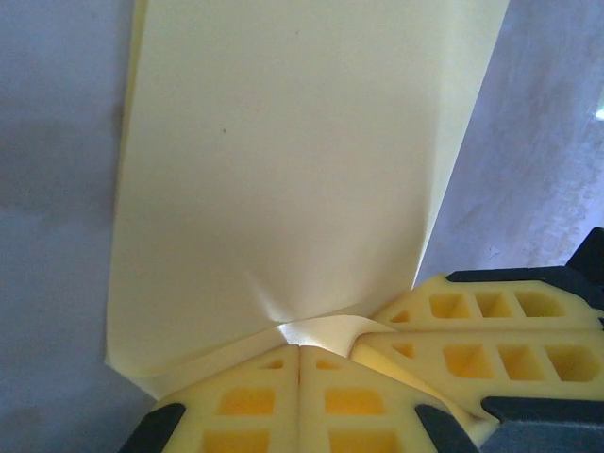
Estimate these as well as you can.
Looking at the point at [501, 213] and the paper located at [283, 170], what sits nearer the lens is the paper located at [283, 170].
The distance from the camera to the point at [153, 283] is six centimetres.
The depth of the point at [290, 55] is seven centimetres.
